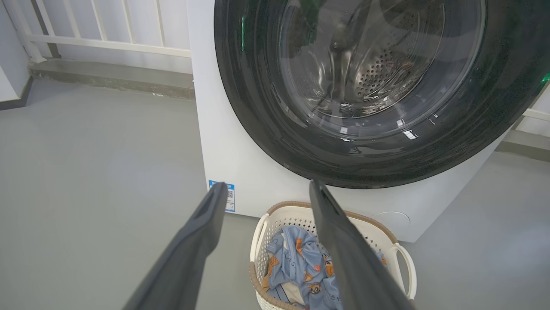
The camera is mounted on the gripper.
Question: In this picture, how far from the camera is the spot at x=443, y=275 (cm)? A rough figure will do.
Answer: 51 cm

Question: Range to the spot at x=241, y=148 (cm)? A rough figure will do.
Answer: 45 cm

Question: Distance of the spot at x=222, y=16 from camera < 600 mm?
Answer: yes

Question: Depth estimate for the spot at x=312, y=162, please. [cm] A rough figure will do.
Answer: 41 cm

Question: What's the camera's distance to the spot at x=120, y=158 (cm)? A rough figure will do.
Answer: 75 cm

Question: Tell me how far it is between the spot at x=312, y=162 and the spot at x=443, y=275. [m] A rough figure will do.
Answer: 0.46 m

